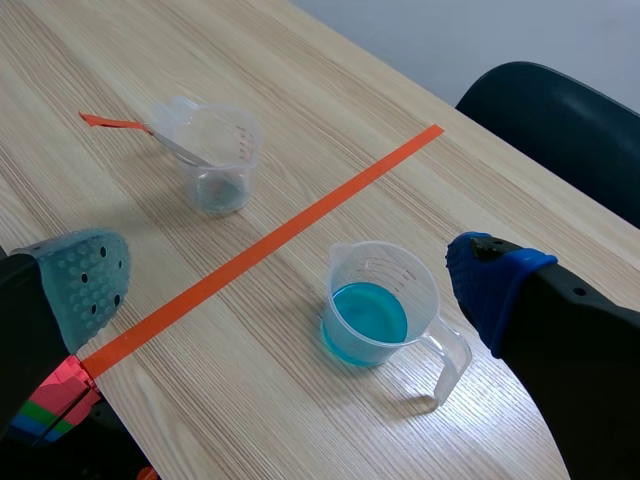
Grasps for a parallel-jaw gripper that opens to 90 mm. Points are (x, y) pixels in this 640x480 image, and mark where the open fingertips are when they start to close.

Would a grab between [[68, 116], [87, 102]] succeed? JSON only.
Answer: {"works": false, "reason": "misses"}

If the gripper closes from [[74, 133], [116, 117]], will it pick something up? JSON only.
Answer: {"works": true}

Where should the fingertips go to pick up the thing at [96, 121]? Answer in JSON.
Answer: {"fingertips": [[110, 141], [133, 121]]}

